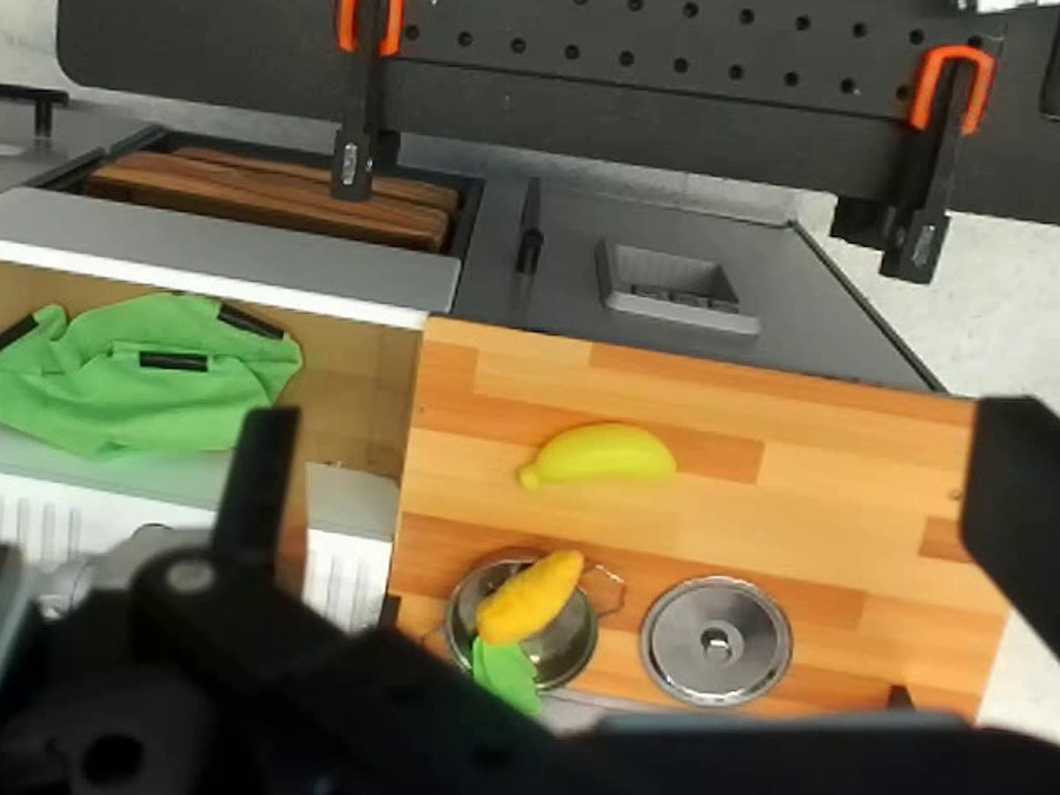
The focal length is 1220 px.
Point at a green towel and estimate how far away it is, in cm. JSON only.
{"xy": [126, 379], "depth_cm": 88.3}
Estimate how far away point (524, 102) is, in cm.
59.2
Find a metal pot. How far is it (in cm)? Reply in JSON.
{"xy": [563, 647], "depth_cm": 79.0}
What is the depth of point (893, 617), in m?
0.767
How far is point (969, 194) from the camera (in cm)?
58.2
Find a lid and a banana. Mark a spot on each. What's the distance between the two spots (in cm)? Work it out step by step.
Lid: at (711, 630), depth ≈ 78.5 cm
Banana: at (608, 450), depth ≈ 74.5 cm
Gap across the image ≈ 14.0 cm
Depth gap = 78.5 − 74.5 = 4.0 cm
Total distance = √(gap across the image² + depth gap²) = √(14.0² + 4.0²) = 14.6 cm
